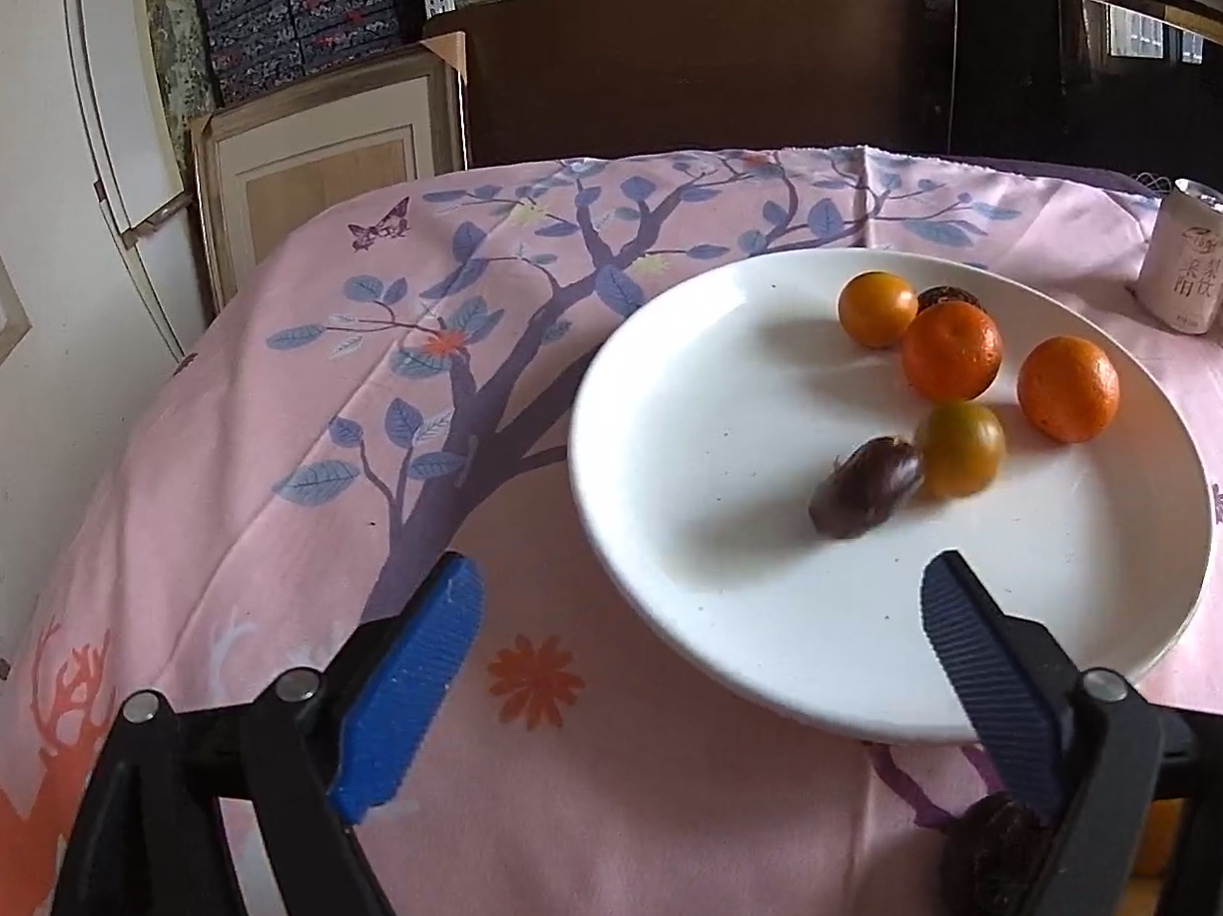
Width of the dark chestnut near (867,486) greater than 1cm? yep
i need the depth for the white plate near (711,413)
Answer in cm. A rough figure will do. approximately 26cm
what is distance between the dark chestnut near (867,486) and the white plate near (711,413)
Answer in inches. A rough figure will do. approximately 3in
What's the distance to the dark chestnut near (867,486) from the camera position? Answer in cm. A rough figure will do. approximately 20cm
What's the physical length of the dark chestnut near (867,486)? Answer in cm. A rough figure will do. approximately 4cm
